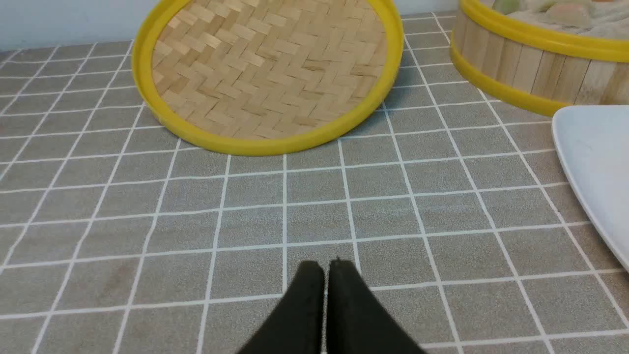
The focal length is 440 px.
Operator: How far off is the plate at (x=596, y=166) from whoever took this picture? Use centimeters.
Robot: 33.2 cm
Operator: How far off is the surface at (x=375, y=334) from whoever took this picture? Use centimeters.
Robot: 8.0 cm
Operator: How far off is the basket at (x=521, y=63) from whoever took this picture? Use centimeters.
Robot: 38.9 cm
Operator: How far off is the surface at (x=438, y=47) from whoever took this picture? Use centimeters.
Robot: 50.8 cm
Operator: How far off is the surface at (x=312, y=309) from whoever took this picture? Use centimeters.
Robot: 8.9 cm
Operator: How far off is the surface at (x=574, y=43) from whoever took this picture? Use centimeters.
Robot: 35.2 cm
